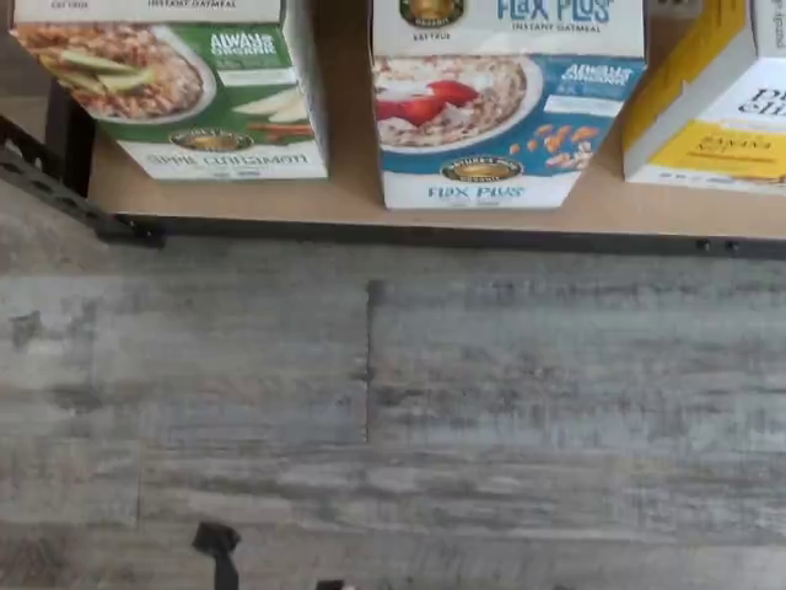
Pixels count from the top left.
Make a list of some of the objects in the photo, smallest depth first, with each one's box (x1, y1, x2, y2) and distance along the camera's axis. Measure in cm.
1. blue oatmeal box: [372, 0, 646, 209]; 37.5 cm
2. green oatmeal box: [12, 0, 328, 181]; 38.8 cm
3. yellow and white box: [624, 0, 786, 194]; 40.0 cm

